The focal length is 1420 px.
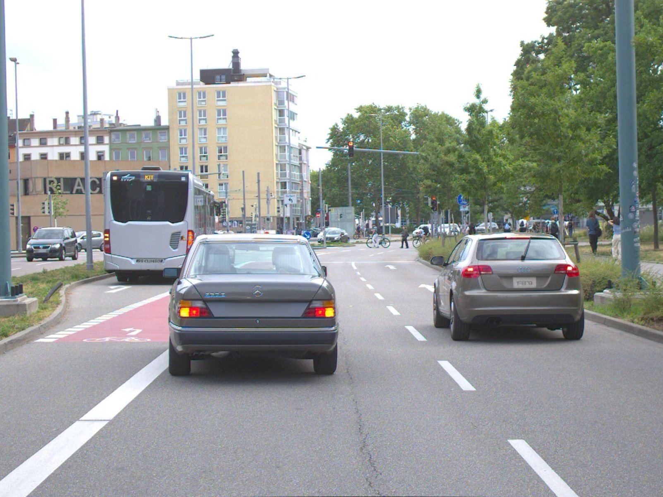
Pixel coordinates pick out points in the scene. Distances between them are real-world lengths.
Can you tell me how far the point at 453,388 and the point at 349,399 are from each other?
1216 mm

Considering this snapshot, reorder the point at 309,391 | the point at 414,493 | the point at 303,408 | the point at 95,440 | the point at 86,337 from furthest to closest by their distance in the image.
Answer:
the point at 86,337, the point at 309,391, the point at 303,408, the point at 95,440, the point at 414,493

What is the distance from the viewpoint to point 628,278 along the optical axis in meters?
26.6

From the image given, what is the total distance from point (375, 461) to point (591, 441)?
1.70 metres

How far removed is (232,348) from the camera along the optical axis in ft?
42.9

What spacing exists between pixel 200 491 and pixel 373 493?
1.00m

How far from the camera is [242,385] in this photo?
13526 millimetres

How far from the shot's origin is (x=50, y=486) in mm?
8307

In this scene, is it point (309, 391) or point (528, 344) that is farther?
point (528, 344)

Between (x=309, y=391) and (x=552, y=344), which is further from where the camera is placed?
(x=552, y=344)

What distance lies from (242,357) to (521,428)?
3836mm

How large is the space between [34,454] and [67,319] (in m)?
12.9

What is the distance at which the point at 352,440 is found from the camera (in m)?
10.1

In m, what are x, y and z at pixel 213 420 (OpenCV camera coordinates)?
(-0.93, 1.35, 11.23)

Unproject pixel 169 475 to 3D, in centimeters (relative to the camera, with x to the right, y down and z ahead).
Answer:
(-99, 137, 868)

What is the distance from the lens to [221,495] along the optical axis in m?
8.00

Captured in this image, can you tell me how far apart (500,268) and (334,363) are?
453 centimetres

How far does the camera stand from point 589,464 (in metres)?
8.99

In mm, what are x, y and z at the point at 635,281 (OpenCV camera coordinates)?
(4863, 527, 22604)

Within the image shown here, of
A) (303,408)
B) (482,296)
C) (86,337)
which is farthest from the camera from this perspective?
(86,337)

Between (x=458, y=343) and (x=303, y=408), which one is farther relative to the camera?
(x=458, y=343)

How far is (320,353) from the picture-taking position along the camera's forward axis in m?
13.2

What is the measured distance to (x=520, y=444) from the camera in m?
9.84
